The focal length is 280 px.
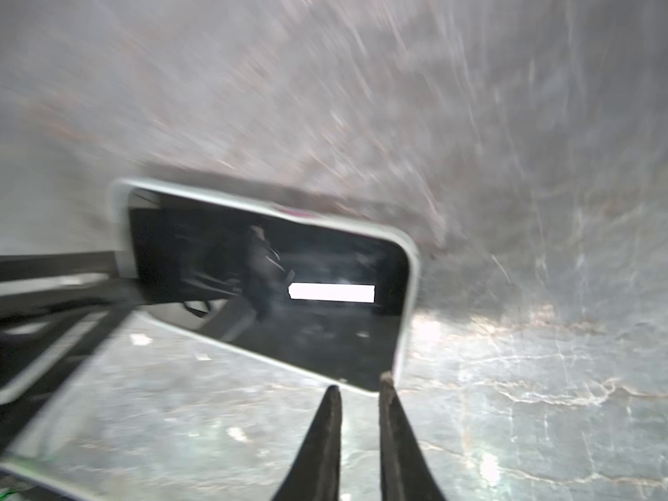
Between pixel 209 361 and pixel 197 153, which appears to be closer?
pixel 197 153

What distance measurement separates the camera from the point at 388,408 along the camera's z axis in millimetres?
83

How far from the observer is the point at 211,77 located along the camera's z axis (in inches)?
4.92

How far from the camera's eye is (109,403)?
236 mm

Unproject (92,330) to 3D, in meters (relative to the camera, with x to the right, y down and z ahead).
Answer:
(-0.105, 0.032, 0.136)

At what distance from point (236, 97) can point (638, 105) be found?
0.468 feet

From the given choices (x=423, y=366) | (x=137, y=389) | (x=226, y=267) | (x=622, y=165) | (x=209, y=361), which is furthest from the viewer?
(x=137, y=389)

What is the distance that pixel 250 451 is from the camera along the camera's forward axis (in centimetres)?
19.1

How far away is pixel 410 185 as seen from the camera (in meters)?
0.107

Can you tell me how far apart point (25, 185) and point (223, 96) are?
16.1 cm

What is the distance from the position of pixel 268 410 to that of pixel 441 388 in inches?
4.04

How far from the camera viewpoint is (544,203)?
0.092 metres

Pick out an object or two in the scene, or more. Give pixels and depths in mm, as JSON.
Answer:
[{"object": "case", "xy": [291, 212], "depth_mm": 130}]

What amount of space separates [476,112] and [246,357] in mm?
159

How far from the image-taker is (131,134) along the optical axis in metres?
0.150

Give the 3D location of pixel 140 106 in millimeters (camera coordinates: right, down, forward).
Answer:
(-93, -65, 143)

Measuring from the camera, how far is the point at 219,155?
0.135m

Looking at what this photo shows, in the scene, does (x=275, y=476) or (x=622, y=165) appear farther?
(x=275, y=476)
